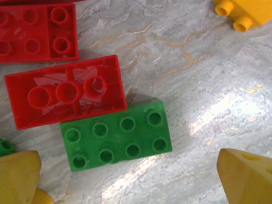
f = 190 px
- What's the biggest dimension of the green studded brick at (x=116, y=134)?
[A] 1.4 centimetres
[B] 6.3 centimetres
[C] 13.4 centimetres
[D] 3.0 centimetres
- [B]
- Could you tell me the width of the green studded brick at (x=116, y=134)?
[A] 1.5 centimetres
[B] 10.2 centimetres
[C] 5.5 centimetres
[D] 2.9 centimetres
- [D]
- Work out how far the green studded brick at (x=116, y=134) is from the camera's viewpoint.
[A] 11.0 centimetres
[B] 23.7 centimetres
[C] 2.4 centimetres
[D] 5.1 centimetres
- [A]
